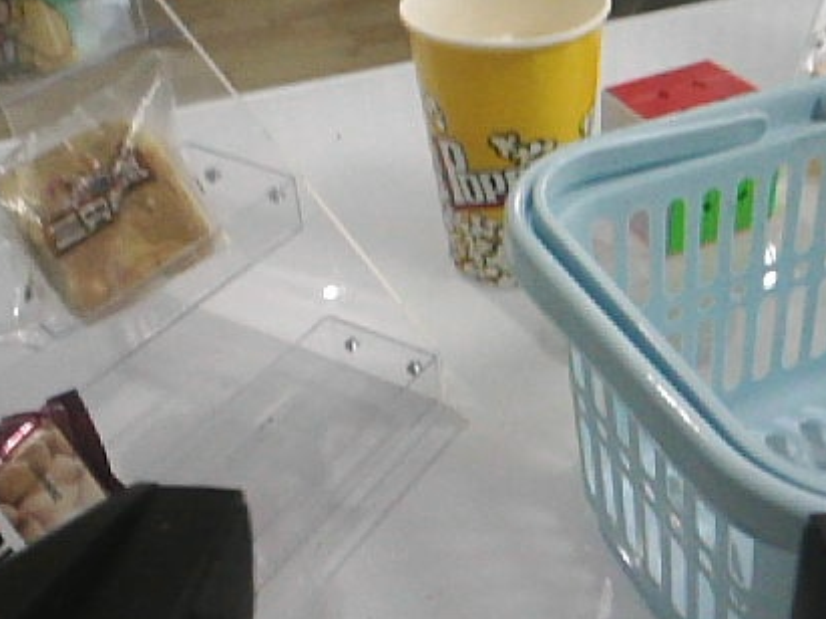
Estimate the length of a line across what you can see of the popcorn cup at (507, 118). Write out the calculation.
True size ≈ 10.1 cm
Edges: (429, 135), (598, 100)
Size in pixels = sqrt((598 - 429)^2 + (135 - 100)^2) = 173 px
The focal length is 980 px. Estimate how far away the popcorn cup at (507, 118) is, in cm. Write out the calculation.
Distance = focal length * true size / size in pixels = 980 * 10.1 / 173 = 57.2 cm
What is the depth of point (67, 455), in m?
0.381
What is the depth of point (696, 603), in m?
0.393
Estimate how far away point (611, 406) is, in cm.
38.8
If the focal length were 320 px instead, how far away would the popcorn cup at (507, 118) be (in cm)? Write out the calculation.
Distance = focal length * true size / size in pixels = 320 * 10.1 / 173 = 18.7 cm
